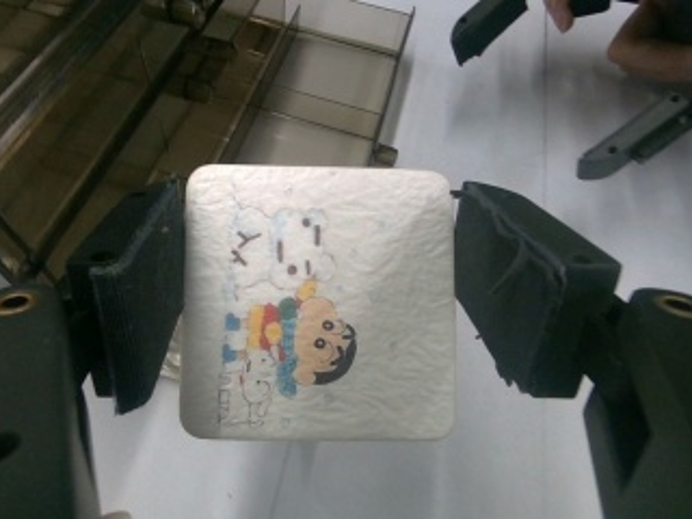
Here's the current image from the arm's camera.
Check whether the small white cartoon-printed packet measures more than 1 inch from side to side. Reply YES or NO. YES
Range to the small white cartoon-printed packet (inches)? Roughly 3.5 inches.
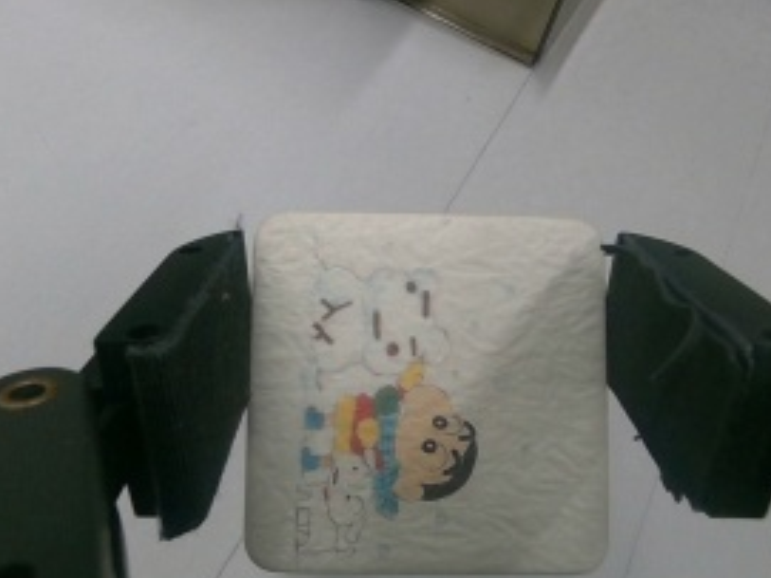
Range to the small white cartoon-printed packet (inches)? Roughly 3.5 inches.
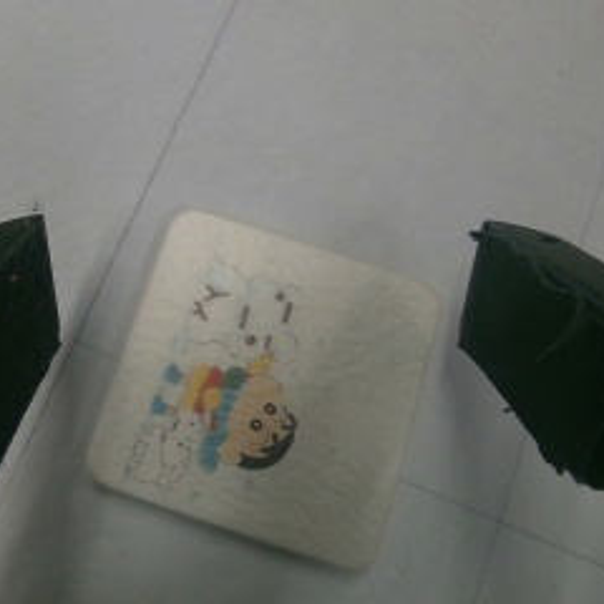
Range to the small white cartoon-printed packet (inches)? Roughly 4.1 inches.
